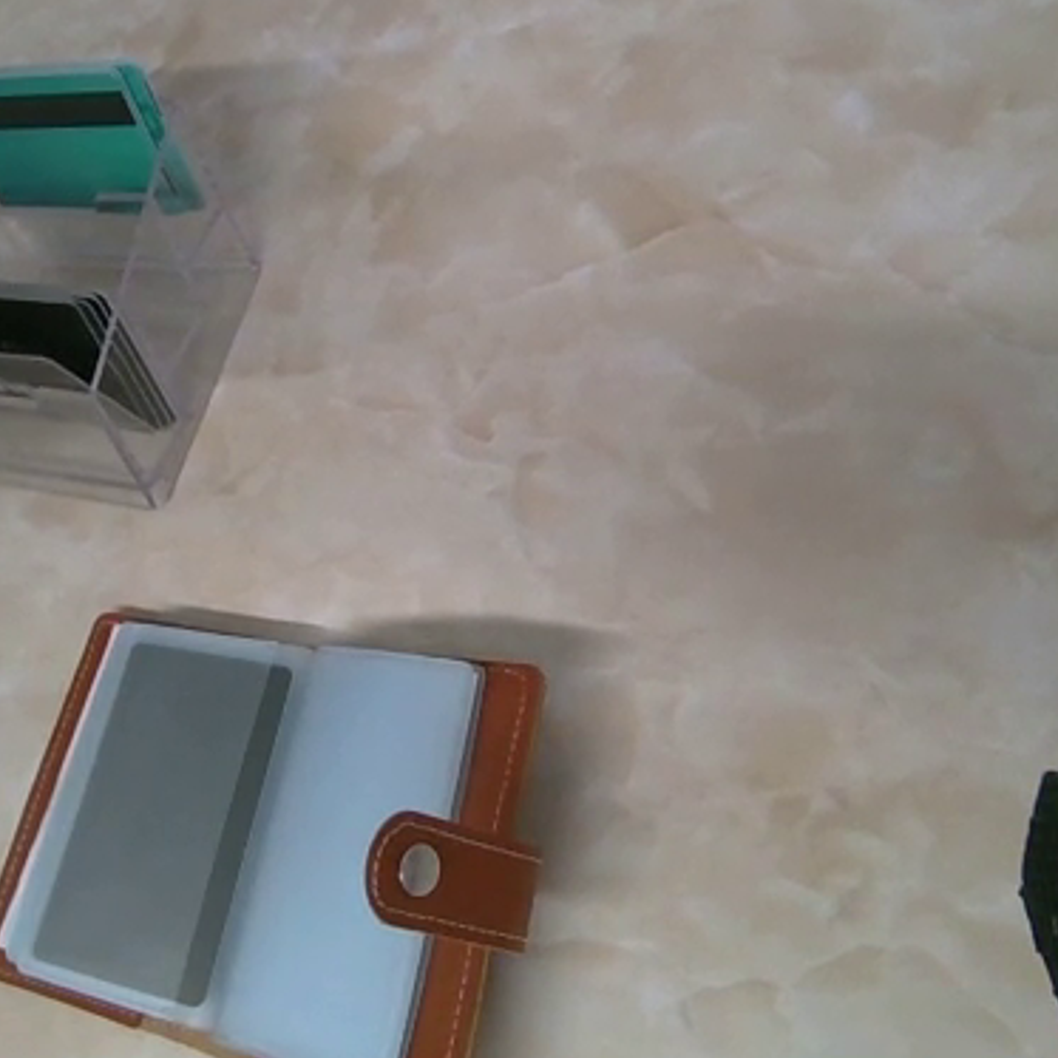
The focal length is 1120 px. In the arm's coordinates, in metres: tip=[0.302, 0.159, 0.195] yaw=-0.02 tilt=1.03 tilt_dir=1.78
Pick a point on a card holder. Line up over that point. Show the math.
Card holder: pixel (472, 914)
Going straight down, the gripper lands at: (794, 972)
Gap right in the image ~ -0.056 m
Gap up in the image ~ 0.010 m
Image right, in the arm's axes = (cos(yaw), sin(yaw)) = (cos(-0.02), sin(-0.02)) = (1.000, -0.020)
Image up, in the arm's axes = (-sin(yaw), cos(yaw)) = (0.020, 1.000)
Move = gap right * image right + gap up * image up = -0.056 * (1.000, -0.020) + 0.010 * (0.020, 1.000) = (-0.056, 0.011) m
New position = tip + move = (0.302, 0.159) + (-0.056, 0.011) = (0.246, 0.170) m
Length of the move = sqrt((-0.056)**2 + 0.011**2) = 0.057 m
Lined up to begin with (within 0.02 m)? 0.057 >= 0.02, so no
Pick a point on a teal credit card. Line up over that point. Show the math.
Teal credit card: pixel (58, 134)
Going straight down, the gripper lands at: (794, 972)
Gap right in the image ~ -0.195 m
Gap up in the image ~ 0.254 m
Image right, in the arm's axes = (cos(yaw), sin(yaw)) = (cos(-0.02), sin(-0.02)) = (1.000, -0.020)
Image up, in the arm's axes = (-sin(yaw), cos(yaw)) = (0.020, 1.000)
Move = gap right * image right + gap up * image up = -0.195 * (1.000, -0.020) + 0.254 * (0.020, 1.000) = (-0.190, 0.258) m
New position = tip + move = (0.302, 0.159) + (-0.190, 0.258) = (0.112, 0.417) m
Length of the move = sqrt((-0.190)**2 + 0.258**2) = 0.320 m
Lined up to begin with (within 0.02 m)? 0.320 >= 0.02, so no
